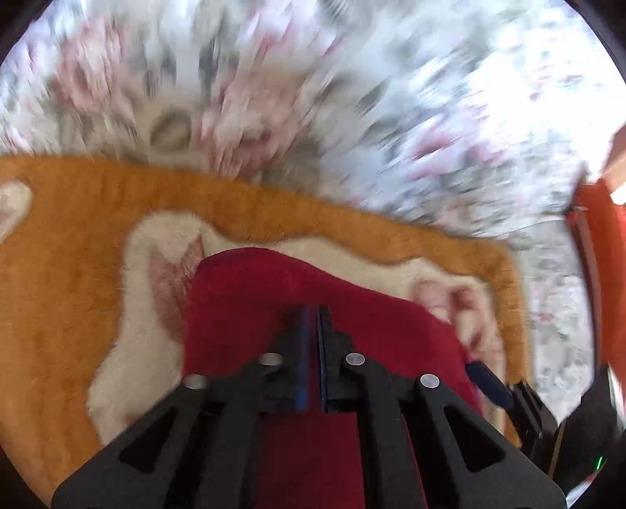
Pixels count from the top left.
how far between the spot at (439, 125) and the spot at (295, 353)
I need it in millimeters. 221 millimeters
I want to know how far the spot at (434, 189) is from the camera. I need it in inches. 8.9 inches
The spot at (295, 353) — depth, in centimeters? 7.6 centimeters
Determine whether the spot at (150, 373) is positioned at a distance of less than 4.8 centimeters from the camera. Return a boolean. False
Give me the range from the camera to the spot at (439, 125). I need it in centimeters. 17.6 centimeters
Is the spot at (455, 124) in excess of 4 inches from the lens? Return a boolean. True
